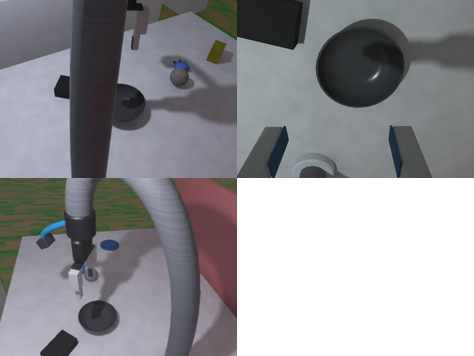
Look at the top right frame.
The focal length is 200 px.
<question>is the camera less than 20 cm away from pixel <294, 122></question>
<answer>No</answer>
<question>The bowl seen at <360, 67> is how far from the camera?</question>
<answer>Approximately 31.8 cm.</answer>
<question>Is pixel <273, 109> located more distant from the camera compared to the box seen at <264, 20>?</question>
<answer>Yes</answer>
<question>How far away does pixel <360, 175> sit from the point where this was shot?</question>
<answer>Depth: 46.0 cm.</answer>
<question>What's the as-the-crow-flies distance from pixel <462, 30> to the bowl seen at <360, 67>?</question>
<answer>Just about 16.4 cm.</answer>
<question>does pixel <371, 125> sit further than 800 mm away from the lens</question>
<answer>No</answer>
